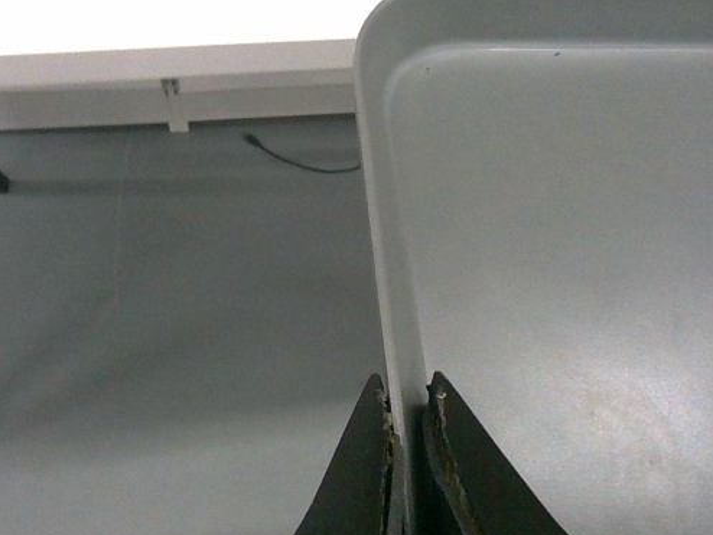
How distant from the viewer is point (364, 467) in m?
0.075

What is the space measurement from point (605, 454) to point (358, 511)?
0.056 meters

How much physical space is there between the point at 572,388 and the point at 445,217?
0.044 meters

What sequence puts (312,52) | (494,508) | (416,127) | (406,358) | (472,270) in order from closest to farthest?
(494,508) < (406,358) < (472,270) < (416,127) < (312,52)

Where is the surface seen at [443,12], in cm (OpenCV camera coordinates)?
(2.3, -6.7, 15.0)

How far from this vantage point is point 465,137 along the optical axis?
14.1cm

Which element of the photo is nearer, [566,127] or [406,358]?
[406,358]

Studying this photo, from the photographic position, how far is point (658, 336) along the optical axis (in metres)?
0.115

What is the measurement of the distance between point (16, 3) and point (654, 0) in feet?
1.079

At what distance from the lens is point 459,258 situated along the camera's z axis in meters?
0.122

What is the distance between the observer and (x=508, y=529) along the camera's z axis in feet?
0.216

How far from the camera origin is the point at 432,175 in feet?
0.440

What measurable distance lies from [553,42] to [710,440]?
0.107m

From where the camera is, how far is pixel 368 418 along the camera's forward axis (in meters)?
0.084

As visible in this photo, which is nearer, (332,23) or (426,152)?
(426,152)

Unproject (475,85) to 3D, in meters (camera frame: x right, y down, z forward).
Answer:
(0.031, -0.047, 0.149)

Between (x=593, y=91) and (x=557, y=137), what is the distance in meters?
0.021

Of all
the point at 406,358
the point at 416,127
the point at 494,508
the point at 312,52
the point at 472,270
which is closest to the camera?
the point at 494,508

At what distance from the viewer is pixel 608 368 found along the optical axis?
0.365 ft

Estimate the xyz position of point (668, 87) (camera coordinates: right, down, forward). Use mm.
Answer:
(83, -48, 154)

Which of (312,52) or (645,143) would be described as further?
(312,52)

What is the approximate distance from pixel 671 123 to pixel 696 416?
0.254 feet

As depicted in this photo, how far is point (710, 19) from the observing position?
159mm
